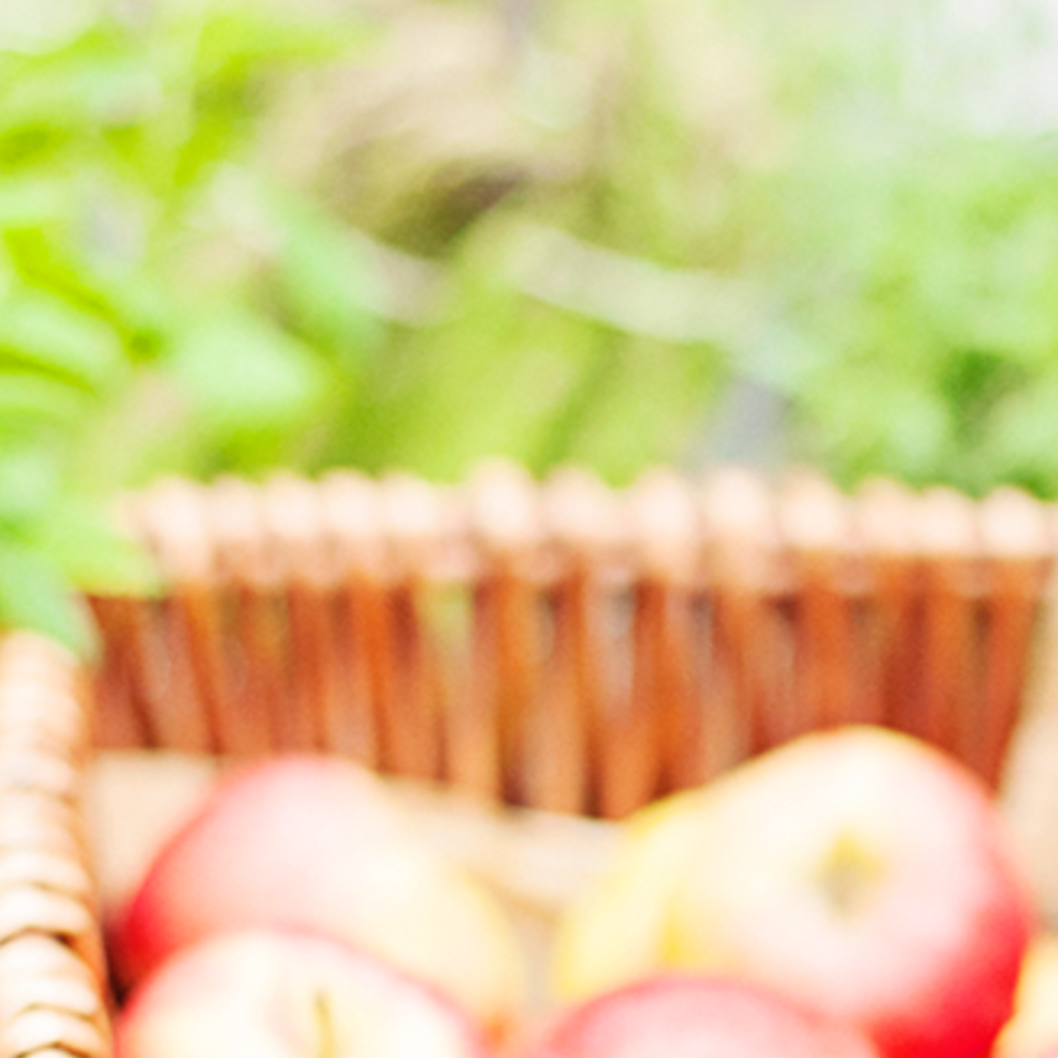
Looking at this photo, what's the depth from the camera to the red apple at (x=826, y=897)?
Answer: Roughly 785 mm.
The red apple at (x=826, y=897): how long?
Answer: Roughly 79 mm.
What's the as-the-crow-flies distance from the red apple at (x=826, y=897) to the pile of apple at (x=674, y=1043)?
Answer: Roughly 104 mm.
